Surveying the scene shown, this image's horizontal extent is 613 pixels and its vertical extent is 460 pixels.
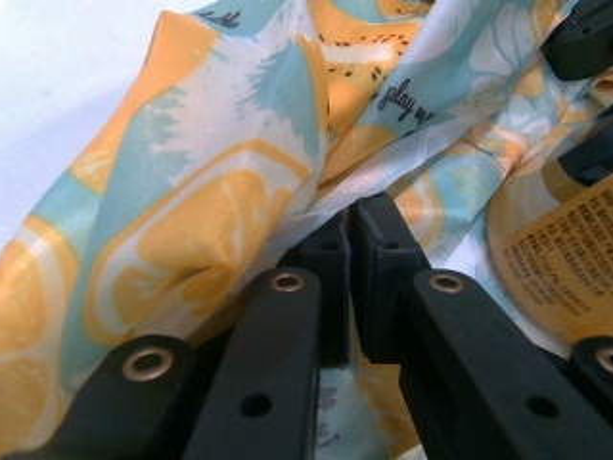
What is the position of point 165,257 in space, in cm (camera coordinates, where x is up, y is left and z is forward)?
(-0.4, 2.0, 6.1)

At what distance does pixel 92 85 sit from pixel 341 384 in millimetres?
105

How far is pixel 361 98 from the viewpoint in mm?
100

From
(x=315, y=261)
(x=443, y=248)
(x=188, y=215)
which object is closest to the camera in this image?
(x=188, y=215)

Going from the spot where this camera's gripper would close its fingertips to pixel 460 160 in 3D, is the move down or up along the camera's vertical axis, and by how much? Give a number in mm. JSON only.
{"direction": "up", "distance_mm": 23}

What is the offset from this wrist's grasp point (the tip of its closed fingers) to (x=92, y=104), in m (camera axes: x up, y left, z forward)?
(0.037, 0.071, 0.004)

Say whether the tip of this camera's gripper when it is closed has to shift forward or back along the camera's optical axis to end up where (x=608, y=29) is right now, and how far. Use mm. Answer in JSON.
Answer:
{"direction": "forward", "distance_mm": 38}

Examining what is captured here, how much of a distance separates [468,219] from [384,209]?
2.8cm

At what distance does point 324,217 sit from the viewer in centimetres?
9.1

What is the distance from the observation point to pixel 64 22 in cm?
12.6

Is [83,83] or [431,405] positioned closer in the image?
[431,405]

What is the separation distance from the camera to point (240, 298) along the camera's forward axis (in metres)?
0.076

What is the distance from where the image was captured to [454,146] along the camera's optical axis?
0.127 meters

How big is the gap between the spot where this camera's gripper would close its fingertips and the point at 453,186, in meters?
0.031

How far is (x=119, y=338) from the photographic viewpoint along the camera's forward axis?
0.207ft

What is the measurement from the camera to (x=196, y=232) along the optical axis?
2.41 inches

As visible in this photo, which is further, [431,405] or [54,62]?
[54,62]

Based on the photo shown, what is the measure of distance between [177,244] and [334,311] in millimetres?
37

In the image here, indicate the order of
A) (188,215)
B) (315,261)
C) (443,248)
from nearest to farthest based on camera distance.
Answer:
(188,215) → (315,261) → (443,248)

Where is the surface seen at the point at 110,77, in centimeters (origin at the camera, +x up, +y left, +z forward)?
(4.4, 5.7, 12.1)

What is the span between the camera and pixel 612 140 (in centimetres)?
8.5

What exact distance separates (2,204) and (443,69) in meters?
0.112

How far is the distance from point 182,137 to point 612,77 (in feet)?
0.598

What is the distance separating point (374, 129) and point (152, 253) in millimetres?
64

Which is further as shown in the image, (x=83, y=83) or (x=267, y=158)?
(x=83, y=83)

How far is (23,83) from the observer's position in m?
0.113

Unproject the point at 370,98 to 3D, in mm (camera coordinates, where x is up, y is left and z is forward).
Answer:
(32, -16, 101)
